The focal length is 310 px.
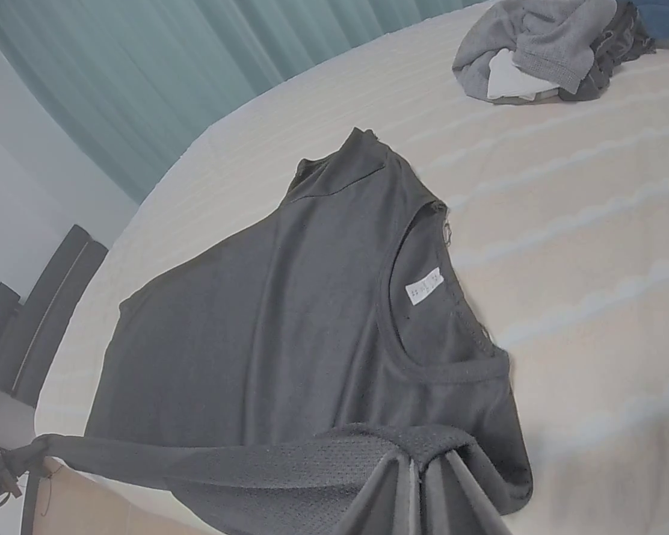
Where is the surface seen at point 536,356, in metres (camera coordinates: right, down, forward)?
(0.126, 0.056, 0.163)

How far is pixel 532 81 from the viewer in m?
0.298

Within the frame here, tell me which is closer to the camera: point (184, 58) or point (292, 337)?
point (292, 337)

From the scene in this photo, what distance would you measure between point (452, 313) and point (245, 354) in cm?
20.4

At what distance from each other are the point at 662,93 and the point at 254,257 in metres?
0.564

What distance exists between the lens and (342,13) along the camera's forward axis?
4.094 feet

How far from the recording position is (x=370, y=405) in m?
0.202

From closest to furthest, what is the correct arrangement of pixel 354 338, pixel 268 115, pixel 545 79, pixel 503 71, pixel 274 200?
pixel 354 338 → pixel 545 79 → pixel 503 71 → pixel 274 200 → pixel 268 115

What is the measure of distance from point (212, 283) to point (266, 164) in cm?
29.9

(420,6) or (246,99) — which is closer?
(420,6)

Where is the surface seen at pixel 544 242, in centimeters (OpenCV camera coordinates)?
(16.2, -2.2, 20.7)

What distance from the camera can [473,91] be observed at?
0.388 m

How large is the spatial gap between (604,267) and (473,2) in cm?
157.5

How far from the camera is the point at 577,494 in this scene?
10.5 cm

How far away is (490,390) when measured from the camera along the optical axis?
162mm

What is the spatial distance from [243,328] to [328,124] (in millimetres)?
442

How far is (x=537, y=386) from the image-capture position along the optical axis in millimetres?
153

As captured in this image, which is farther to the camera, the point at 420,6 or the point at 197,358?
the point at 420,6

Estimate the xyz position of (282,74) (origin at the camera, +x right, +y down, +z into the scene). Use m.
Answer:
(-0.310, -1.000, 1.521)

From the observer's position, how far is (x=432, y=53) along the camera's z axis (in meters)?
0.635

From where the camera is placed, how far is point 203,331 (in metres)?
0.370

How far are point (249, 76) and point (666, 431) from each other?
1949 millimetres

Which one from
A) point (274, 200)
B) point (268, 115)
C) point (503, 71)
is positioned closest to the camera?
point (503, 71)
